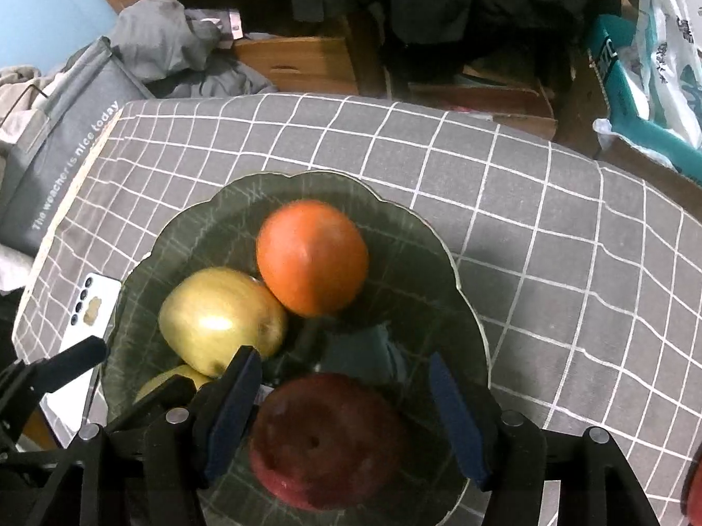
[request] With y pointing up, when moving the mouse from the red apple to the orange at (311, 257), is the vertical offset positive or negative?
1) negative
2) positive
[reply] 2
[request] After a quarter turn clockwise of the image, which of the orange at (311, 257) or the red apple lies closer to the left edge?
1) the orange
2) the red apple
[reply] 2
